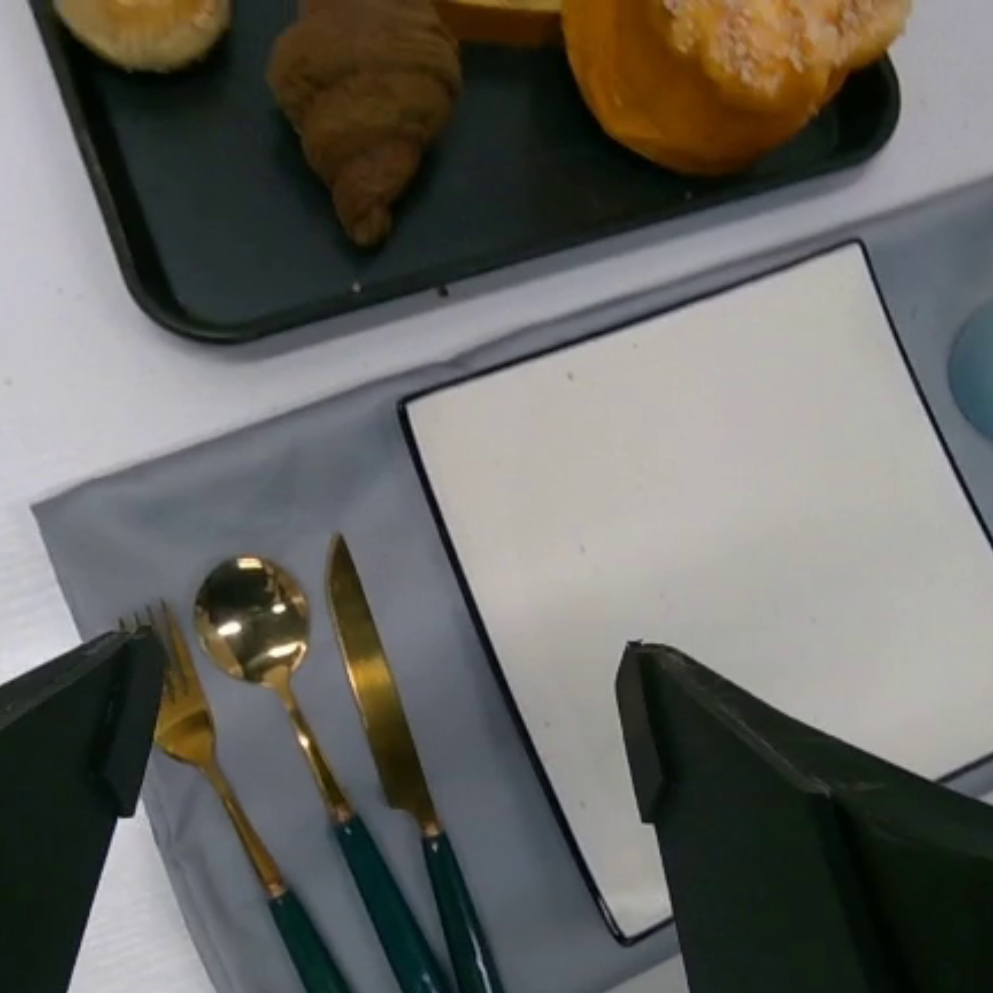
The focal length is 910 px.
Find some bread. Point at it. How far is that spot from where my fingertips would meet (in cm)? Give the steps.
Where the fingertips would meet: pixel (383, 661), depth ~ 14.9 cm
Bread: pixel (157, 35), depth ~ 34.2 cm
Forward = object depth - fingertip depth = 34.2 - 14.9 = 19.3 cm
Right of the fingertips ~ -9.5 cm
Down from the fingertips ~ -21.7 cm
Distance = sqrt(forward**2 + right**2 + down**2) = sqrt(19.3**2 + (-9.5)**2 + (-21.7)**2) = 30.6 cm
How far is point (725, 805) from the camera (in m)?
0.106
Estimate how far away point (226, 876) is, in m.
0.314
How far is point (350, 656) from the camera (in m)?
0.337
